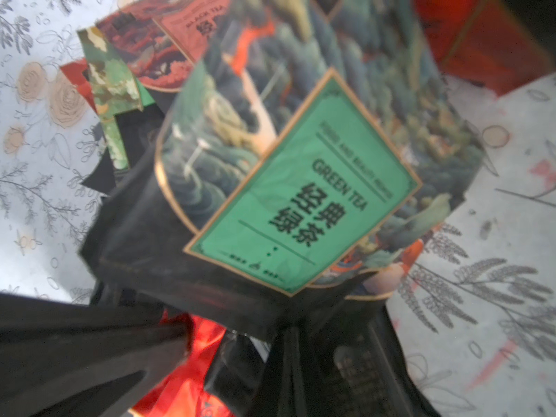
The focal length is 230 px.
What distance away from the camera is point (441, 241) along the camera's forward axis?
0.284 feet

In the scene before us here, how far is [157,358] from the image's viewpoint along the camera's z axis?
9.0 centimetres

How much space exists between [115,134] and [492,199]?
150 millimetres

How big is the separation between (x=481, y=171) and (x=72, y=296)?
0.215 meters

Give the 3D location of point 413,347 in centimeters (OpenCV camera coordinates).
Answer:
(5.2, 5.0, 8.7)

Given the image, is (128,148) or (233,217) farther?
(128,148)

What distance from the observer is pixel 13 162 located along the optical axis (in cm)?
16.9

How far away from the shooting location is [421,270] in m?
0.088

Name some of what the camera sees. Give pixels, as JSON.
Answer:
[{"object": "green-labelled tea bag", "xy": [301, 191]}]

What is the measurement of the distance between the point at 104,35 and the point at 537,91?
0.175 meters

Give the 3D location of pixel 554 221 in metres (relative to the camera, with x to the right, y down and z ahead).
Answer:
(0.097, 0.004, 0.076)

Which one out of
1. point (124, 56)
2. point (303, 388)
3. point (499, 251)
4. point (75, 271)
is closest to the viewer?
point (303, 388)

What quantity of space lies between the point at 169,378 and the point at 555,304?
0.499 ft

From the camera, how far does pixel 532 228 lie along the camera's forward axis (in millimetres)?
78

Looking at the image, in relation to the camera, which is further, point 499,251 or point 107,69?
point 107,69

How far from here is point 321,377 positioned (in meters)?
0.062

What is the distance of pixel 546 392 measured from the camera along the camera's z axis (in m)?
0.074

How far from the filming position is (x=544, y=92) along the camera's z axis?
79 millimetres
